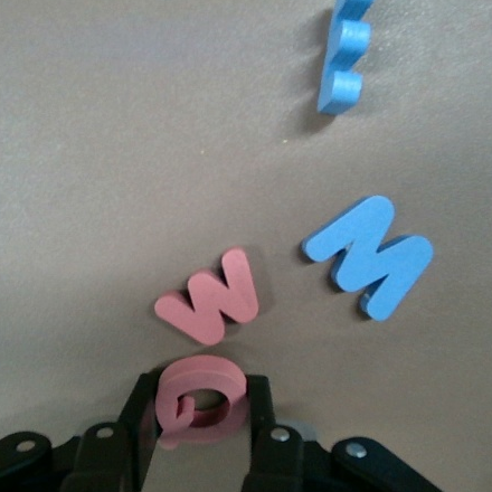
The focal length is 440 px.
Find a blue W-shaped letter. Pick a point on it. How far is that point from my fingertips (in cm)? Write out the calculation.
Where the fingertips would meet: at (203, 413), depth: about 16.4 cm
Blue W-shaped letter: at (387, 270), depth: about 14.5 cm
Forward = object depth - fingertip depth = 14.5 - 16.4 = -1.9 cm
Right of the fingertips: about 6.3 cm
Down from the fingertips: about -5.5 cm
Total distance = sqrt(forward^2 + right^2 + down^2) = sqrt((-1.9)^2 + 6.3^2 + (-5.5)^2) = 8.6 cm
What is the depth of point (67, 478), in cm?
9.2
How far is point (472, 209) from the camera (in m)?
0.150
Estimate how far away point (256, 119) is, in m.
0.144
